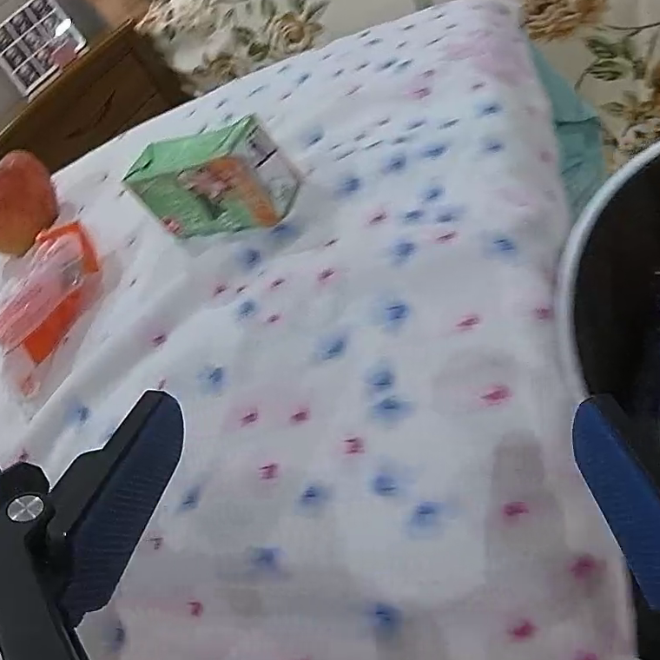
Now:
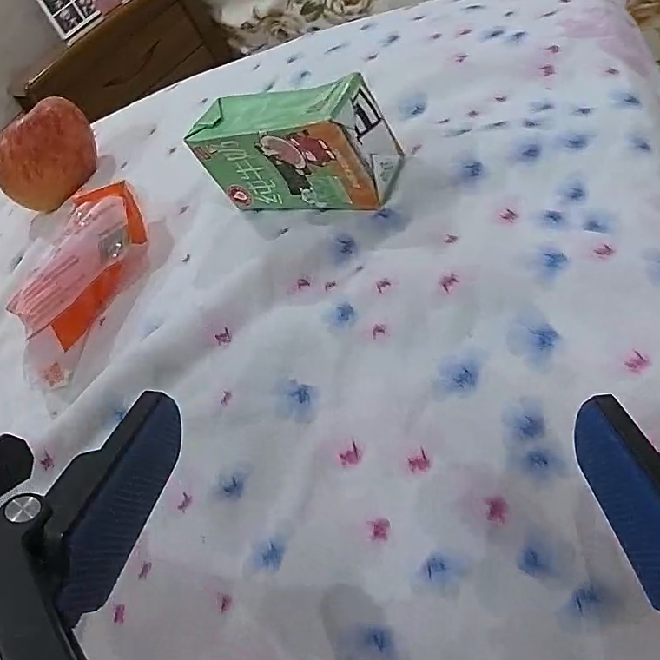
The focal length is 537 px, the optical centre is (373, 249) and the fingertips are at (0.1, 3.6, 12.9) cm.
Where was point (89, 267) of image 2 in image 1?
[53, 295]
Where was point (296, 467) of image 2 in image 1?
[210, 440]
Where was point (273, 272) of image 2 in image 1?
[196, 283]
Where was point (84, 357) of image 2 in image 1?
[52, 370]
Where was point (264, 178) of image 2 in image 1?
[189, 208]
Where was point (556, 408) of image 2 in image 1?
[404, 365]
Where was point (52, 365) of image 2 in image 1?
[25, 378]
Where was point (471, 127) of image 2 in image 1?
[355, 148]
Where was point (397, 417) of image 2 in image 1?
[282, 385]
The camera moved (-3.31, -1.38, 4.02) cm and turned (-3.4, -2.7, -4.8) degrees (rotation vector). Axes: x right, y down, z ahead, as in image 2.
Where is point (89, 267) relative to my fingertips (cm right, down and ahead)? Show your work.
In image 1: (53, 295)
Lens distortion: significant, but it mostly cancels in the depth
Corrected for the turn = (53, 295) rotated by (3.4, 2.7, 4.8) degrees = (86, 237)
Disparity in y = 237 - 267 = -30 px
Pixels from centre = 237 - 249 = -12 px
Depth = (focal length × move down - pixels from centre × move ahead) / disparity = (537 × (-1.38) - (-12) × 4.02) / (-30) = (-741.06 - (-48.24)) / (-30) = -692.82 / (-30) = 23.1 cm
Right of the camera ≈ -13.6 cm
Down from the camera ≈ 0.9 cm
Offset = (right, down, depth) - fingertips = (-13.6, 0.9, 23.1) - (0.1, 3.6, 12.9) = (-13.7, -2.7, 10.2) cm
Would the fingertips close on that exact spot? no
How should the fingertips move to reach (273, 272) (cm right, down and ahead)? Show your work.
In image 1: (196, 283)
Lens distortion: too large to triangulate
Estimated depth ≈ 20.8 cm
Right of the camera = (x - centre x) × depth / focal length = (273 - 373) × 20.8 / 537 = -3.9 cm
Down from the camera = (y - centre y) × depth / focal length = (272 - 249) × 20.8 / 537 = 0.9 cm
Offset = (right, down, depth) - fingertips = (-3.9, 0.9, 20.8) - (0.1, 3.6, 12.9) = (-4.0, -2.7, 7.9) cm
Would the fingertips close on that exact spot? no
